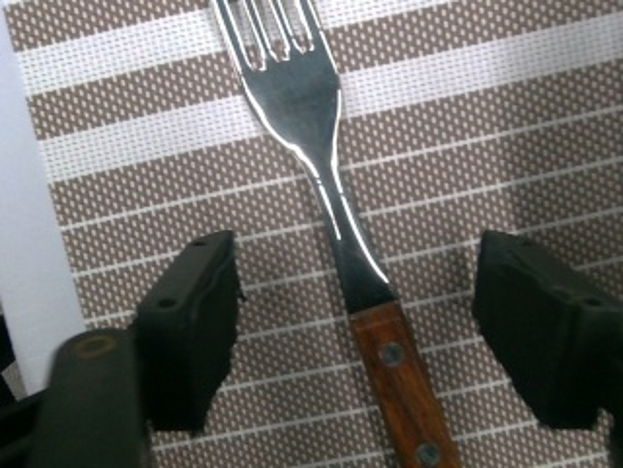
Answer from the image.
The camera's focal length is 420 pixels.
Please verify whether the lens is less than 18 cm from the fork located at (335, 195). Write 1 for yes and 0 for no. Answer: 1
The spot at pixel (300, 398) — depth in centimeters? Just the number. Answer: 11.6
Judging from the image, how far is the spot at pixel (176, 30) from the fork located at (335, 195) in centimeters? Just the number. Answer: 5.8
